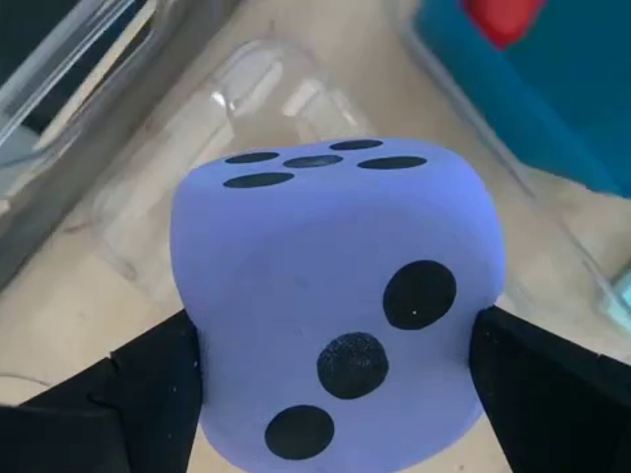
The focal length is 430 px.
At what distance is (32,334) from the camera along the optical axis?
0.716ft

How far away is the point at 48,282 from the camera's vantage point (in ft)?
0.698

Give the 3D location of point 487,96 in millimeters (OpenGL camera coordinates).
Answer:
(77, 63, -195)

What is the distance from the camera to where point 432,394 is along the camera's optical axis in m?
0.102

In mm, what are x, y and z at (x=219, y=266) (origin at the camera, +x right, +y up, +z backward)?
(-19, -6, -84)

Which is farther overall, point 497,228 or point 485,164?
point 485,164

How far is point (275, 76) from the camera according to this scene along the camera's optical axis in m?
0.203

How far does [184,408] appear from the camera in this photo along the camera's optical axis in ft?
0.270

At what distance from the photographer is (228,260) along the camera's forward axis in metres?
0.083

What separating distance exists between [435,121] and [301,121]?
0.220 ft

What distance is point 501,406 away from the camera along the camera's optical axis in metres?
0.090

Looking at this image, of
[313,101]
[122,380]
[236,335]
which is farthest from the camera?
[313,101]

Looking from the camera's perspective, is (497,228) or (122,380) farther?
(497,228)

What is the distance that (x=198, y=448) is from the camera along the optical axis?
0.813 ft

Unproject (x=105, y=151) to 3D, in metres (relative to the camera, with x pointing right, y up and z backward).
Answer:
(-0.099, 0.040, -0.198)

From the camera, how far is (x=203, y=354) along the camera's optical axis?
9.1 cm

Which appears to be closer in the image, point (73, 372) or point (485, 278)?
point (485, 278)

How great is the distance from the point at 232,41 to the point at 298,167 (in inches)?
4.86

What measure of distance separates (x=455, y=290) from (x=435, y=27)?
143 mm

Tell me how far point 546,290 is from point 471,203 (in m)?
0.187

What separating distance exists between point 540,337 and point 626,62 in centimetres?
20.7

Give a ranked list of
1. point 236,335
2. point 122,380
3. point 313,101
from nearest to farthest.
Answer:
1. point 122,380
2. point 236,335
3. point 313,101

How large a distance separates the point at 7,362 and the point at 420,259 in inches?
9.30
